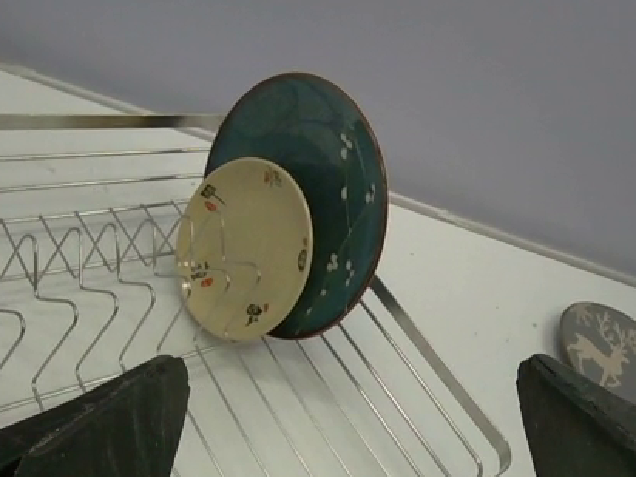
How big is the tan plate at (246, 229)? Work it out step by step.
Physical size: about 14.9 cm
Edge pixels: (244, 158), (244, 338)
Apparent size = 338 - 158 = 180 px
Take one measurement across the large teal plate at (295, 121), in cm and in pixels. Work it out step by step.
Physical size: about 19.8 cm
Edge pixels: (260, 83), (353, 306)
Apparent size = sqrt((353 - 260)^2 + (306 - 83)^2) = 242 px
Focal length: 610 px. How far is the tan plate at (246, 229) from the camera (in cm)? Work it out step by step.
Depth = focal length * physical size / apparent size = 610 * 14.9 / 180 = 50.5 cm
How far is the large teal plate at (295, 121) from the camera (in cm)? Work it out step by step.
Depth = focal length * physical size / apparent size = 610 * 19.8 / 242 = 49.9 cm
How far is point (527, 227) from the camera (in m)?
0.890
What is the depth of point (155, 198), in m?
0.608
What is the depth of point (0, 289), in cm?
46.4
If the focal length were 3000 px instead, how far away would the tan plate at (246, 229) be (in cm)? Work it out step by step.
Depth = focal length * physical size / apparent size = 3000 * 14.9 / 180 = 248.3 cm
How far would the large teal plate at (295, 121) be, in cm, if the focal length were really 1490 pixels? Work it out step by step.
Depth = focal length * physical size / apparent size = 1490 * 19.8 / 242 = 121.9 cm
